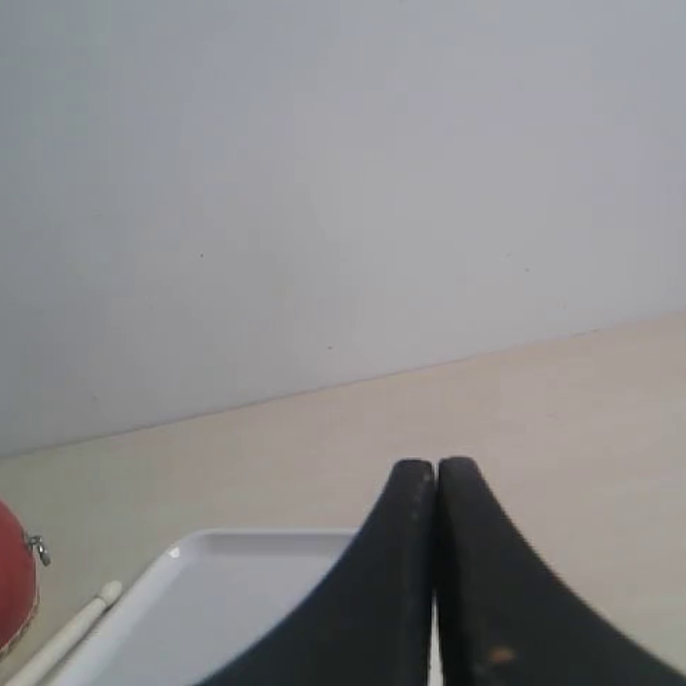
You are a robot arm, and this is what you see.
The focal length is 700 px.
Which direction, left or right, aligns the end effector with the tray located at (x=219, y=600)?
left
Camera distance of the tray located at (x=219, y=600)?
about 44.4 cm
